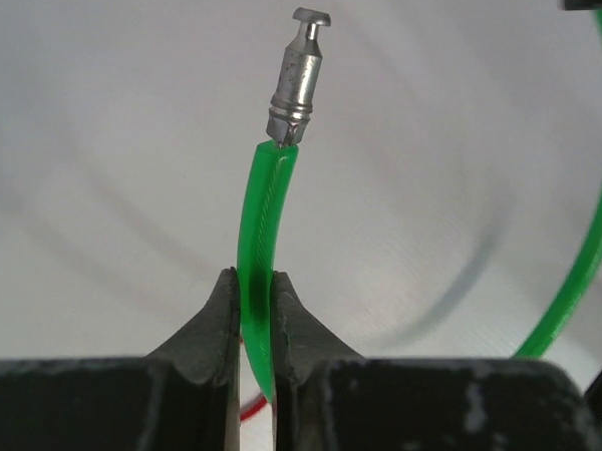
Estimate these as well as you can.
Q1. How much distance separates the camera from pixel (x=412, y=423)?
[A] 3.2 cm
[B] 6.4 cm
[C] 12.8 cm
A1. [A]

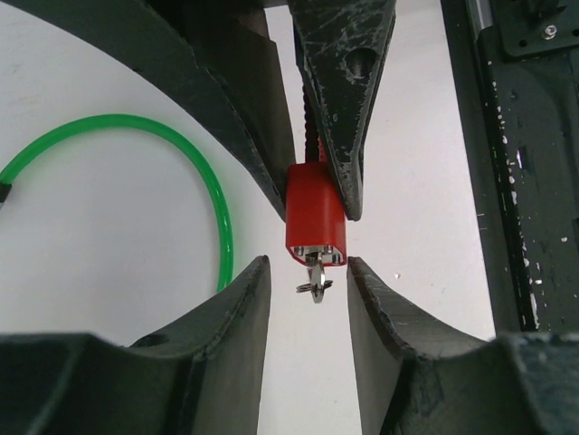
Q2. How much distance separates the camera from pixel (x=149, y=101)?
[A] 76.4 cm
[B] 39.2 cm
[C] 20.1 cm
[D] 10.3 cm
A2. [B]

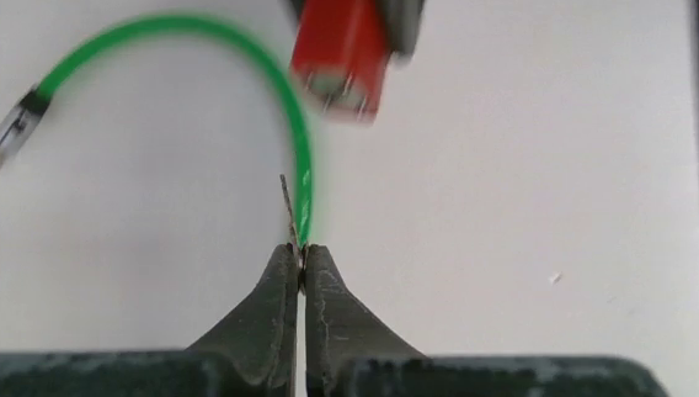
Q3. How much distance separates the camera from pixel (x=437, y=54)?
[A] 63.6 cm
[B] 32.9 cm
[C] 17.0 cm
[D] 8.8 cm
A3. [B]

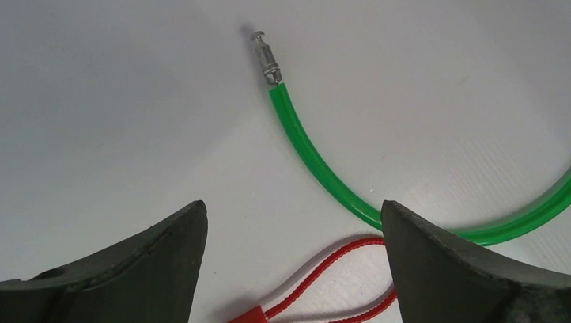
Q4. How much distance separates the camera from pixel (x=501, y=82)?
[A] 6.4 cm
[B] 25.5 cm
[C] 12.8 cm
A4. [B]

